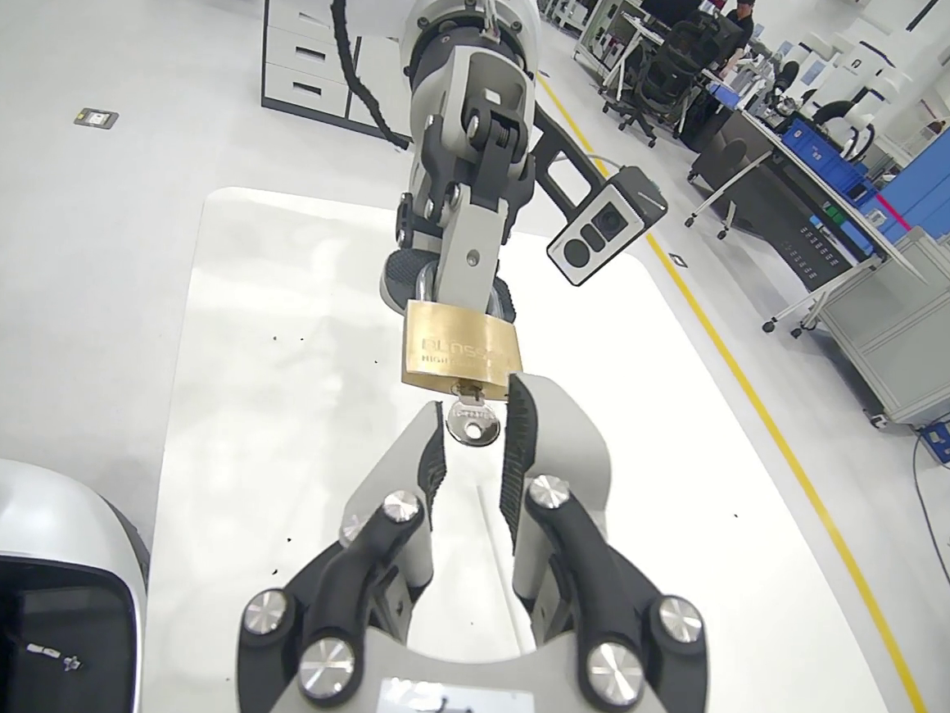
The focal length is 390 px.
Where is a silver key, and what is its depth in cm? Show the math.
Location: (472, 421)
Edge pixels: (454, 402), (490, 444)
Size in pixels = sqrt((490 - 454)**2 + (444 - 402)**2) = 55 px
Real size ~ 2.0 cm
Depth = focal length * real size / size in pixels = 390 * 2.0 / 55 = 14.2 cm
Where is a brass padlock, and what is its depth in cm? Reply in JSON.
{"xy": [459, 356], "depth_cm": 14.6}
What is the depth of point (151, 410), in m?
0.945
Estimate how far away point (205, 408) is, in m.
0.288
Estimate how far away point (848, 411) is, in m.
2.019
